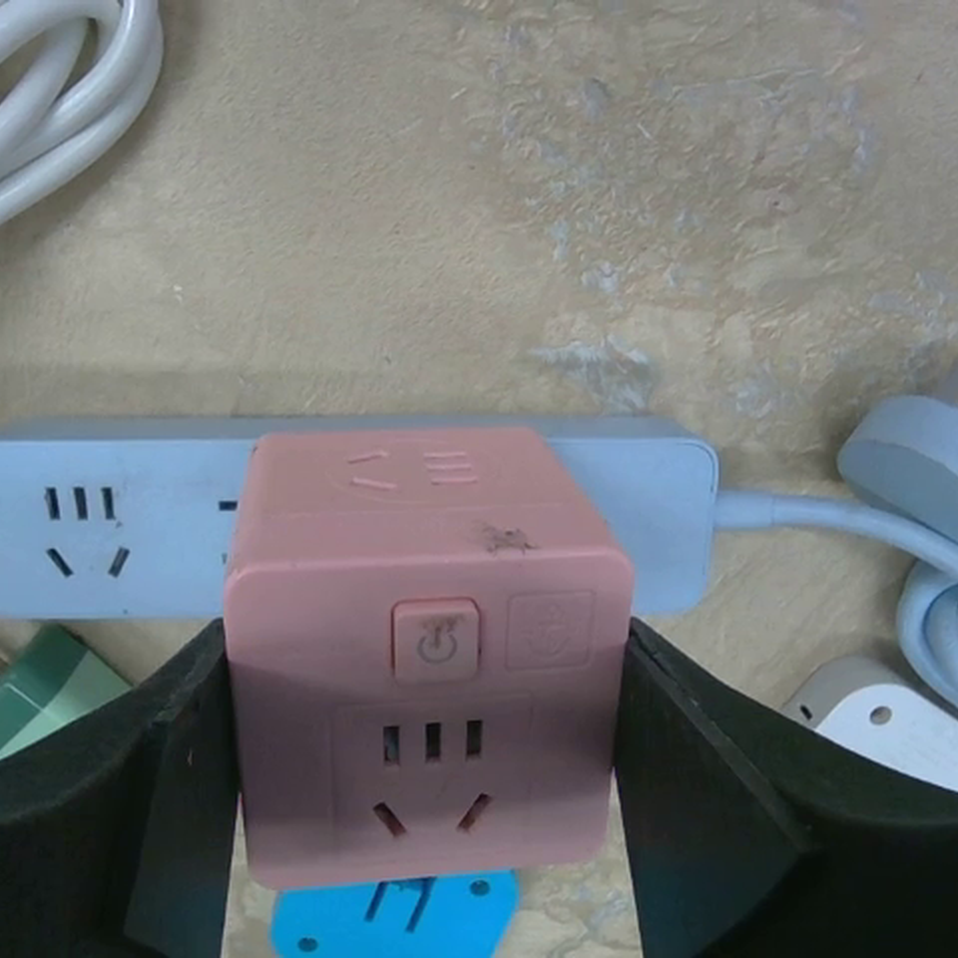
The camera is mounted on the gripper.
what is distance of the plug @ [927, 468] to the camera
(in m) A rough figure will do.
0.19 m
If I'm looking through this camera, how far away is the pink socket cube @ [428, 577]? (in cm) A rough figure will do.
12 cm
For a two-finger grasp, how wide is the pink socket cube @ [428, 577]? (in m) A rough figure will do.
0.05 m
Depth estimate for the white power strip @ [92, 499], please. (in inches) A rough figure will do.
8 in
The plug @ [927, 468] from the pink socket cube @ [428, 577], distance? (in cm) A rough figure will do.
14 cm
